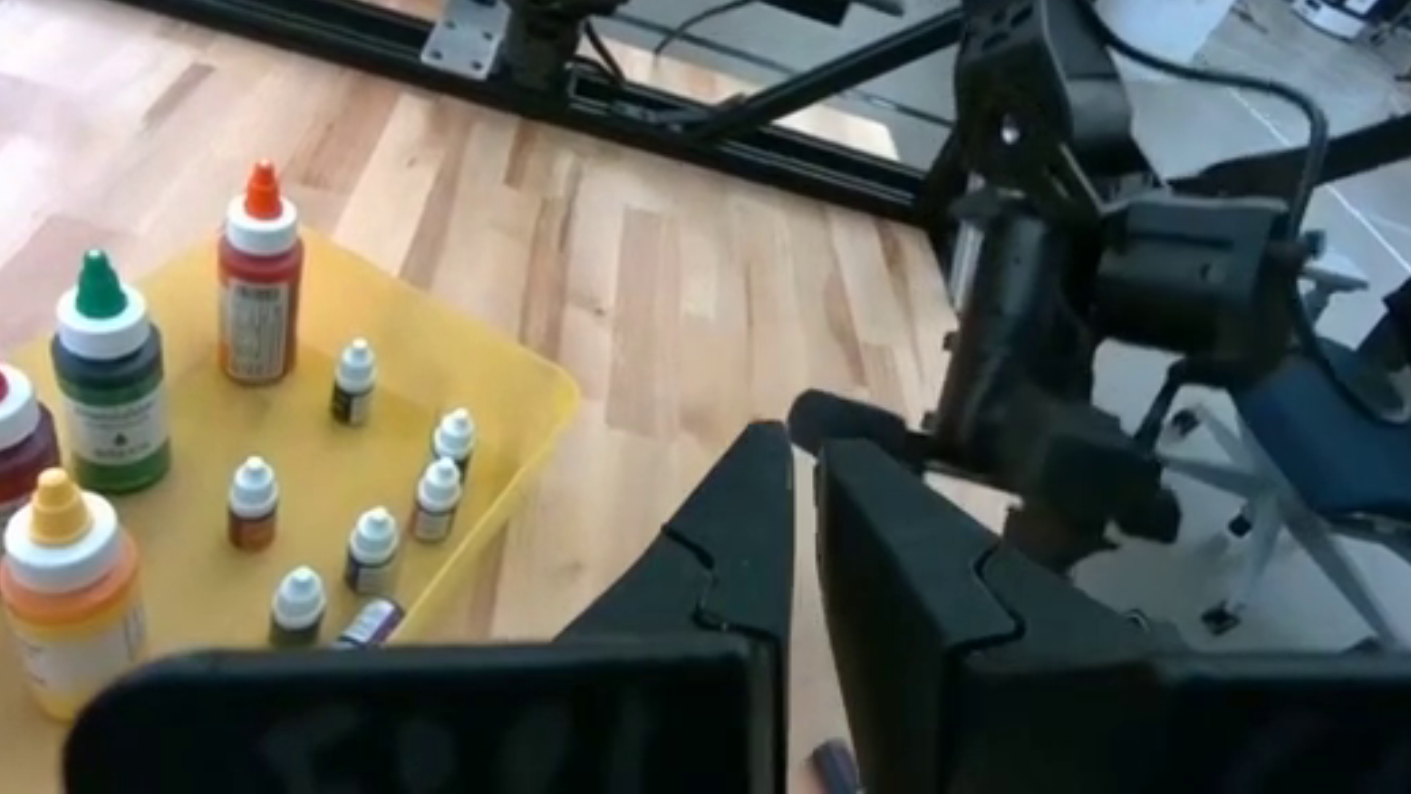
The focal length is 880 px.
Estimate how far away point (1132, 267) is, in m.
0.369
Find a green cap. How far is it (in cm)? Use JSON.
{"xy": [101, 300], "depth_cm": 31.2}
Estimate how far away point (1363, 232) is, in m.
3.584
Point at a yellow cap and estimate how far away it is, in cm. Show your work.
Position in the image: (58, 498)
Edges: (61, 469), (61, 545)
Size in the image = 545 − 469 = 76 px
True size ≈ 2.3 cm
Distance = focal length × true size / size in the image = 880 × 2.3 / 76 = 26.6 cm
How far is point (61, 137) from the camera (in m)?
0.505
